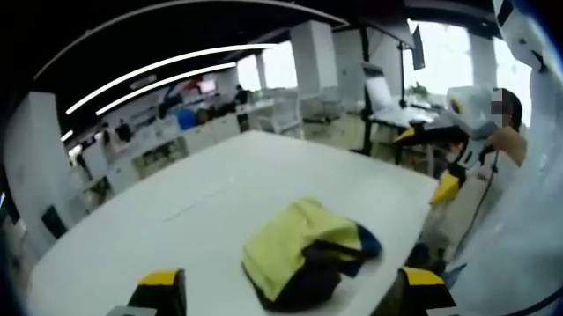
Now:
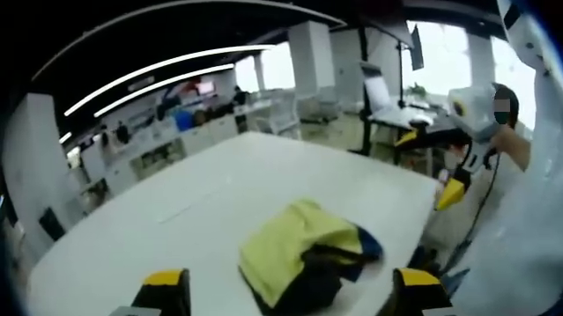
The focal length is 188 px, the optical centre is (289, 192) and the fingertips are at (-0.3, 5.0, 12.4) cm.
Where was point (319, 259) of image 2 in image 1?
[320, 255]
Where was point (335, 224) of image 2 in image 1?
[336, 222]
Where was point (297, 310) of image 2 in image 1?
[298, 304]
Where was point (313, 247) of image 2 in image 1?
[314, 243]
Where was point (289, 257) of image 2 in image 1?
[291, 253]
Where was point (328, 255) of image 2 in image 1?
[329, 252]
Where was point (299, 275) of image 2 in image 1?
[300, 270]
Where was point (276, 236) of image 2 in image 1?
[278, 233]
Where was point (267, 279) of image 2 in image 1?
[269, 274]
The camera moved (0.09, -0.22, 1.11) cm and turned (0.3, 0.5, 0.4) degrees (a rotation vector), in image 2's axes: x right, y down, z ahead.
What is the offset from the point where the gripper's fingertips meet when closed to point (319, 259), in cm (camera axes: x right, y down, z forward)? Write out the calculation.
Match in image 1: (320, 255)
Lens distortion: small
Corrected for the turn = (320, 255) rotated by (-0.3, -0.5, -0.4) degrees = (319, 256)
Parallax in y = 256 − 259 = -3 px, too small to triangulate
Depth by eye ≈ 27.6 cm
Right of the camera ≈ 4.7 cm
Down from the camera ≈ 10.4 cm
From the fingertips = (right, down, depth) − fingertips = (4.7, 10.4, 27.6) − (-0.3, 5.0, 12.4) = (5.0, 5.4, 15.2) cm
Would closing now pinch that exact spot? no
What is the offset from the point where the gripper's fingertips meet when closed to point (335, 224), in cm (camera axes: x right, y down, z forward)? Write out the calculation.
Match in image 1: (336, 222)
Lens distortion: small
Corrected for the turn = (336, 222) rotated by (-0.3, -0.5, -0.4) degrees = (335, 223)
Parallax in y = 223 − 224 = -1 px, too small to triangulate
Depth by eye ≈ 37.4 cm
Right of the camera ≈ 9.5 cm
Down from the camera ≈ 6.7 cm
From the fingertips = (right, down, depth) − fingertips = (9.5, 6.7, 37.4) − (-0.3, 5.0, 12.4) = (9.8, 1.7, 25.0) cm
Would closing now pinch that exact spot? no
